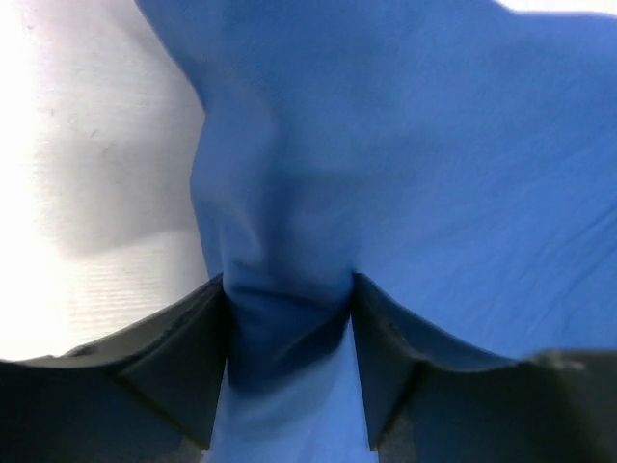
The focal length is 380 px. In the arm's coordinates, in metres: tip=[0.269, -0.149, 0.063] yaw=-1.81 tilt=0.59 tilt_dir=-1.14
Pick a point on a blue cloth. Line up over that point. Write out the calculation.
Blue cloth: at (420, 145)
Going straight down, the gripper lands at: (293, 279)
Offset right in the picture ≈ 0.080 m
Offset up in the picture ≈ 0.037 m
Picture right, in the arm's axes = (cos(yaw), sin(yaw)) = (cos(-1.81), sin(-1.81)) = (-0.237, -0.972)
Picture up, in the arm's axes = (-sin(yaw), cos(yaw)) = (0.972, -0.237)
Move = offset right * picture right + offset up * picture up = 0.080 * (-0.237, -0.972) + 0.037 * (0.972, -0.237) = (0.017, -0.087) m
Goal = tip + move = (0.269, -0.149) + (0.017, -0.087) = (0.286, -0.236) m
Distance to move = sqrt(0.017^2 + (-0.087)^2) = 0.089 m
Lined up before moving (within 0.02 m)? 0.089 >= 0.02, so no
